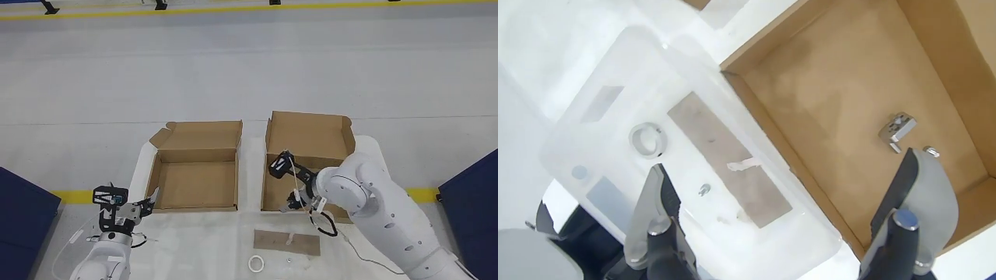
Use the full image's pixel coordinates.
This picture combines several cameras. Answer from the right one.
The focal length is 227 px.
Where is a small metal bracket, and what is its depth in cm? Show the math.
Position in the image: (898, 130)
Opposite edges: (888, 145), (905, 114)
Span in pixels = √((905 - 888)² + (145 - 114)²) = 35 px
Physical span ≈ 4.3 cm
Distance = focal length · physical span / span in pixels = 227 · 4.3 / 35 = 27.9 cm
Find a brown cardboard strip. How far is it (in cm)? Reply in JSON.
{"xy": [727, 158], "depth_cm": 31.7}
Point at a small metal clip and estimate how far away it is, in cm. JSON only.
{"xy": [703, 189], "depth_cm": 33.2}
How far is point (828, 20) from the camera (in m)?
0.261
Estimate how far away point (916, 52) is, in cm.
26.6
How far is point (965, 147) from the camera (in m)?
0.292
